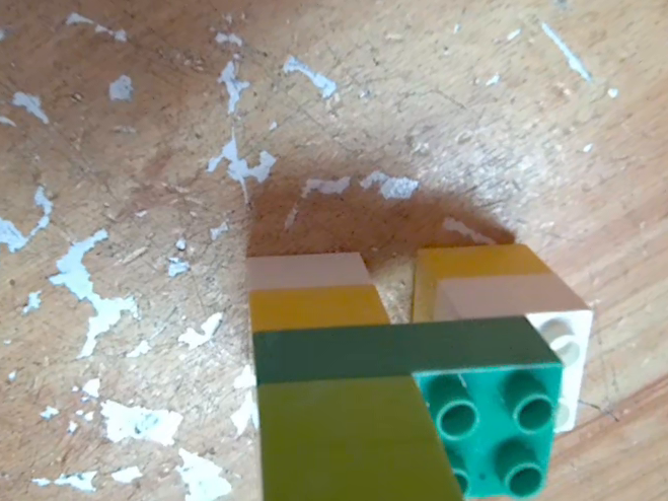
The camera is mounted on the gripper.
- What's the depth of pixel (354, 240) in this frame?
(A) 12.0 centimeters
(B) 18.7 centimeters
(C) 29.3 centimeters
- B
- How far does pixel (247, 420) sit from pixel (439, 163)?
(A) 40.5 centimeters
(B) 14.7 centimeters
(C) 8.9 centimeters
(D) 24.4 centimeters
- C
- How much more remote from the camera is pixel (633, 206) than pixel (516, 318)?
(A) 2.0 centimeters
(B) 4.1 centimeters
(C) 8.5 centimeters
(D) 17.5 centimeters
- B
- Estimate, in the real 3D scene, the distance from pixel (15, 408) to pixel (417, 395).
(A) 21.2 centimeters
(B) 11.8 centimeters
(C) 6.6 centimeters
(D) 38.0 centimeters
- B
